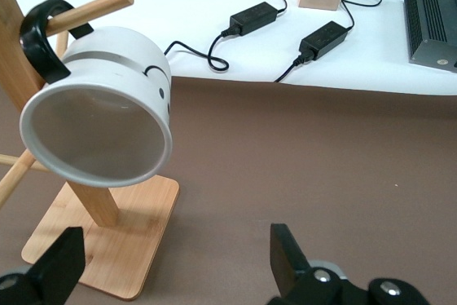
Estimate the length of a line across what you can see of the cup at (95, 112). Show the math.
Actual size: about 11.2 cm
Edges: (93, 31), (97, 186)
Apparent size = sqrt((97 - 93)^2 + (186 - 31)^2) = 155 px
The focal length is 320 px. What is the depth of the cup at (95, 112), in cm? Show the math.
Depth = focal length * actual size / apparent size = 320 * 11.2 / 155 = 23.1 cm
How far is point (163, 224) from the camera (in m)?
0.42
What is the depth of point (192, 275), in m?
0.38
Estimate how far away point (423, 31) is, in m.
0.63
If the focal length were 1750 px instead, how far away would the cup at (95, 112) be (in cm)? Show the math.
Depth = focal length * actual size / apparent size = 1750 * 11.2 / 155 = 126.5 cm
